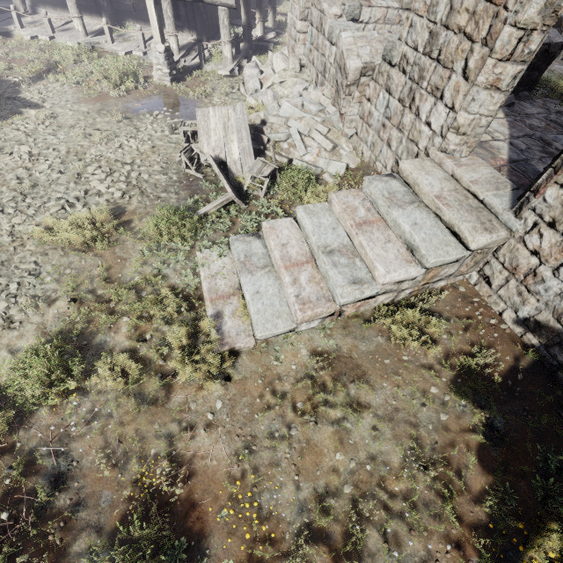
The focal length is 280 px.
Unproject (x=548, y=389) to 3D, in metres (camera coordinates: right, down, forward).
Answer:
(4.18, 1.69, 4.40)

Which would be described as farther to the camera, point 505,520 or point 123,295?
point 123,295

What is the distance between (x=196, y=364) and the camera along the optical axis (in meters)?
4.88

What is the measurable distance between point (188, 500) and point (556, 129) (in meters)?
11.2

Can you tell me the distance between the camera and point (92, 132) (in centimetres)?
862

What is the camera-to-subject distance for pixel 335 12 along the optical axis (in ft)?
29.2

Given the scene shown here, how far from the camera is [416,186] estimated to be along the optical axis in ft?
18.2

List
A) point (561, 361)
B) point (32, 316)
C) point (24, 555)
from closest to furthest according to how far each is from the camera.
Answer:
point (24, 555)
point (561, 361)
point (32, 316)

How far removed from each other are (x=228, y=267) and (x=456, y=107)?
531 cm

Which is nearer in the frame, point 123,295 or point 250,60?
point 123,295

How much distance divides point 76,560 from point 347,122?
1044 centimetres

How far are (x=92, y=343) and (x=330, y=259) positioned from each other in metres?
4.35

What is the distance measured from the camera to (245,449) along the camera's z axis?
4.29 meters

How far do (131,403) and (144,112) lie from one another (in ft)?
31.5

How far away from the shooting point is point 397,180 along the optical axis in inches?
231

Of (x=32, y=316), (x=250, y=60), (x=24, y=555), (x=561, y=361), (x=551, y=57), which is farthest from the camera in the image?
(x=250, y=60)

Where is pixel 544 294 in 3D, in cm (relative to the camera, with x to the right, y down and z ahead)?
(413, 20, 443)

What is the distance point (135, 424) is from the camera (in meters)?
4.33

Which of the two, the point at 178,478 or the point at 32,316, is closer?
the point at 178,478

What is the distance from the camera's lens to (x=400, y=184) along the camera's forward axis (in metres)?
5.80

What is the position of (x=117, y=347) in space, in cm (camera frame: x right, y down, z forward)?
(-279, 113, 479)

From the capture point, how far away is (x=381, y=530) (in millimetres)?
3668

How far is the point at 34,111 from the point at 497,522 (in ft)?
48.6
